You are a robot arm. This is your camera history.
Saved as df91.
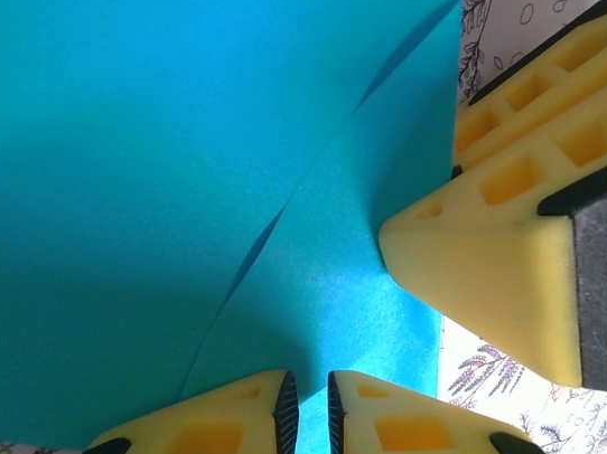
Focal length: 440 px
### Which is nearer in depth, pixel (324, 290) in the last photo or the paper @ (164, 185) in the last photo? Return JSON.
{"value": "paper @ (164, 185) in the last photo"}

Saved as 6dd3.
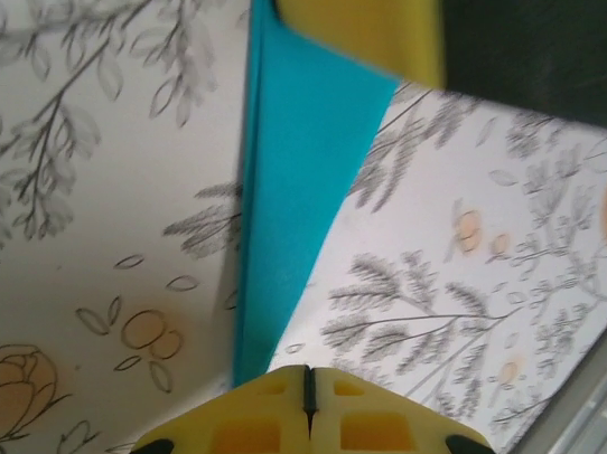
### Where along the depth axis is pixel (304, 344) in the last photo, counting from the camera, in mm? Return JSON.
{"value_mm": 113}

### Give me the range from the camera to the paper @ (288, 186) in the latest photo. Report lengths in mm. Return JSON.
{"value_mm": 100}

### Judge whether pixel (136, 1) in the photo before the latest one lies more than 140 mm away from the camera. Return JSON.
{"value": false}

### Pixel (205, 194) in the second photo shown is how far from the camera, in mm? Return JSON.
{"value_mm": 92}

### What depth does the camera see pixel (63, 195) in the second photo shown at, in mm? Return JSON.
{"value_mm": 78}

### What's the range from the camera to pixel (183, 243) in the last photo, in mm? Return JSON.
{"value_mm": 92}

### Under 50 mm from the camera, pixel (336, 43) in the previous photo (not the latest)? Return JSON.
{"value": false}

